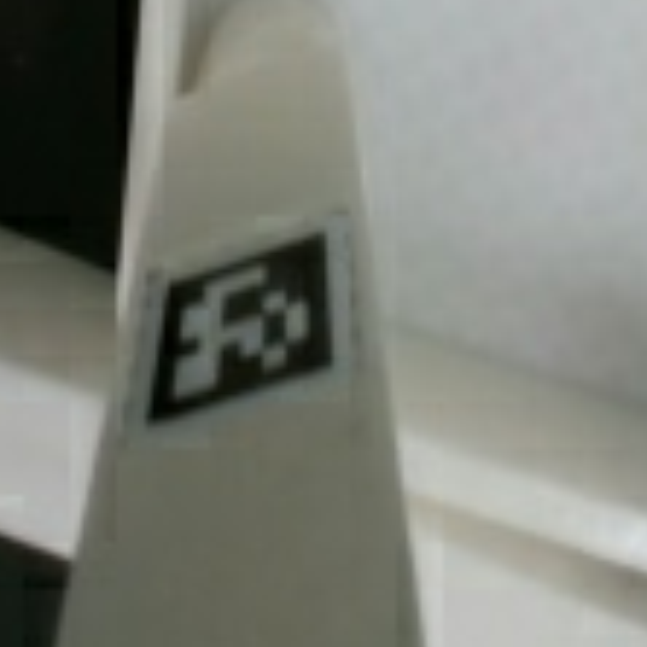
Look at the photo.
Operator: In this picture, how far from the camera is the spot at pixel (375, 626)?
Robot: About 73 mm from the camera.
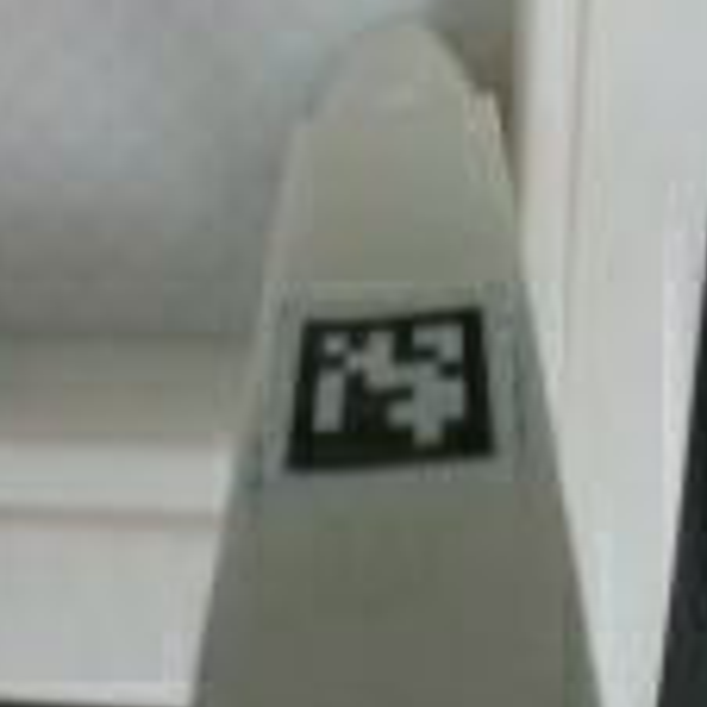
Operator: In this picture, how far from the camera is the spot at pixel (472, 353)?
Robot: About 102 mm from the camera.
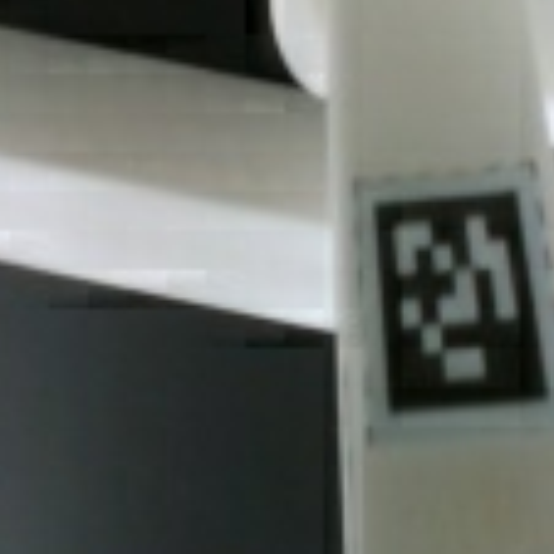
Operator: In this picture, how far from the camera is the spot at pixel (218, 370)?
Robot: About 261 mm from the camera.
